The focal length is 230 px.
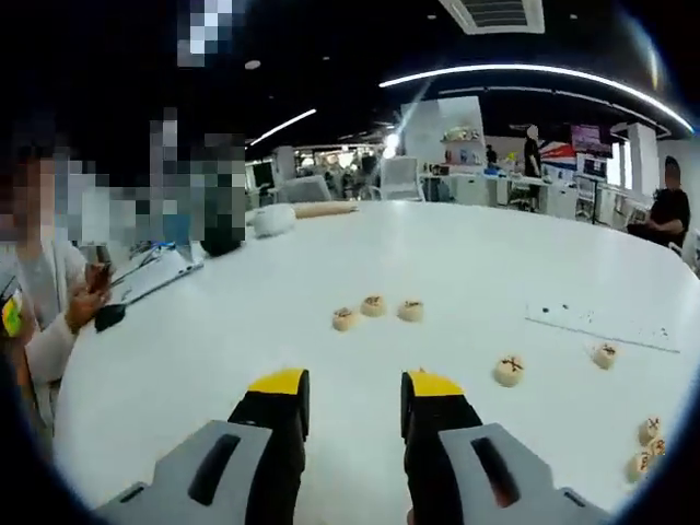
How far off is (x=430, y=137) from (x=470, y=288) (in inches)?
186.18

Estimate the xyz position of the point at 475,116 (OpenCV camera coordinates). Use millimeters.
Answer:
(1959, -2402, 2775)

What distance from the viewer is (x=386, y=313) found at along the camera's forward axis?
0.253 meters

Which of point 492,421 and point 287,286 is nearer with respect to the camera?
point 492,421

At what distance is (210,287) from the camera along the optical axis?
14.87 inches

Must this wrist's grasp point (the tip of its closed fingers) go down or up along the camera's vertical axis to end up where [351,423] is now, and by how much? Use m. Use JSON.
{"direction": "down", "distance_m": 0.055}

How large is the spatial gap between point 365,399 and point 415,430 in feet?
0.325

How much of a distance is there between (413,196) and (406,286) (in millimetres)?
2365

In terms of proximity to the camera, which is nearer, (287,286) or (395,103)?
(287,286)

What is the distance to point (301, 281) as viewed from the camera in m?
0.355

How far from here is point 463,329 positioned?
0.205 metres

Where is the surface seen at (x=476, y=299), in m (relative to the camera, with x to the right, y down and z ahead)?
(0.146, 0.040, 0.246)

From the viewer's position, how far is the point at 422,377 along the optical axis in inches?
3.79

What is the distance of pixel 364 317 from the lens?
0.820 feet

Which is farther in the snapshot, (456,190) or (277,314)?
(456,190)

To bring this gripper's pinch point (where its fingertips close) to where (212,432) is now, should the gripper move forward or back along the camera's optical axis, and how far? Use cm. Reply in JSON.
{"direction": "back", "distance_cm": 8.1}

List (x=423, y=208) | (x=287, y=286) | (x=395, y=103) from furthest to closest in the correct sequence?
1. (x=395, y=103)
2. (x=423, y=208)
3. (x=287, y=286)

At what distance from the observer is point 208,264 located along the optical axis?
51.0 centimetres

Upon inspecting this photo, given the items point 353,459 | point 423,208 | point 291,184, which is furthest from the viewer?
point 291,184

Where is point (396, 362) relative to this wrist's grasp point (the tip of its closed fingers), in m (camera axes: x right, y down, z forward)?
(0.025, 0.028, 0.057)

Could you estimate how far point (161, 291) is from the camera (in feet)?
1.272

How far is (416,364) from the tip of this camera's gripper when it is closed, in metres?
0.072

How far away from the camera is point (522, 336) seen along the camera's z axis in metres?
0.175

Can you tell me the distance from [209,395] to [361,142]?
546.5cm

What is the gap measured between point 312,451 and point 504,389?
147 millimetres

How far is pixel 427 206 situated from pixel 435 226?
26.3 cm

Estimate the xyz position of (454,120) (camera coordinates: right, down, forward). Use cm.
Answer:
(167.9, -241.0, 303.7)
